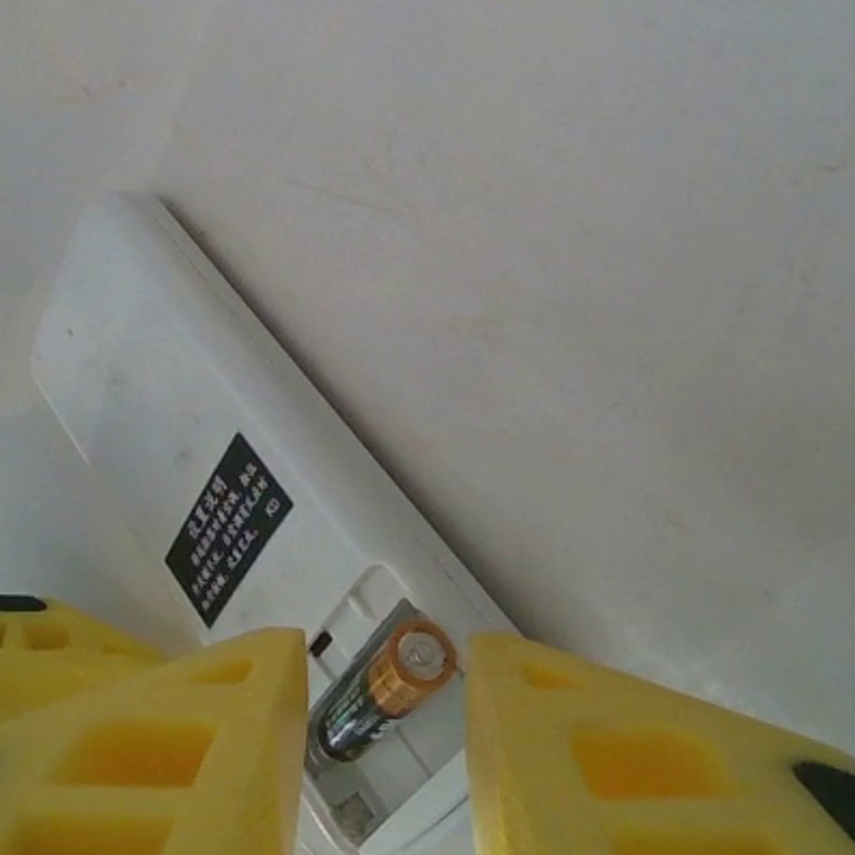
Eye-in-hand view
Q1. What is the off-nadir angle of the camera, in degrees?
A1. 38

